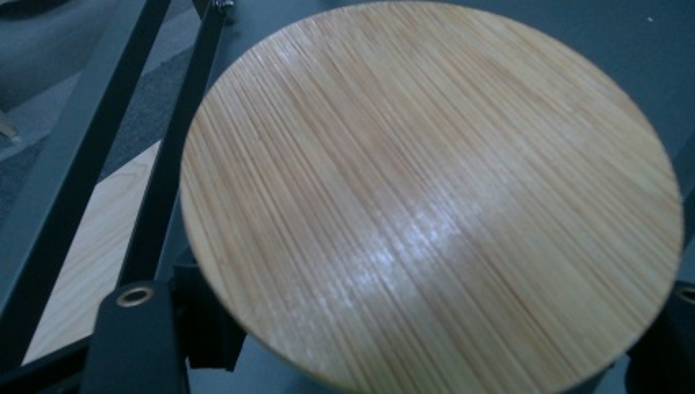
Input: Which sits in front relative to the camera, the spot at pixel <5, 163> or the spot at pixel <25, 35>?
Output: spot at pixel <5, 163>
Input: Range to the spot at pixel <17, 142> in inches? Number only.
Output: 40.7
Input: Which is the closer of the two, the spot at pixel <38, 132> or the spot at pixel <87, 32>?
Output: spot at pixel <38, 132>
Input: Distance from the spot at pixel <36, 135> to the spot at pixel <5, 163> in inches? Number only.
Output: 4.3
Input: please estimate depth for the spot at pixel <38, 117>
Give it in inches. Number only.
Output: 42.6
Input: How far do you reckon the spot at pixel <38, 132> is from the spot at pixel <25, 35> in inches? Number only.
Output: 20.8
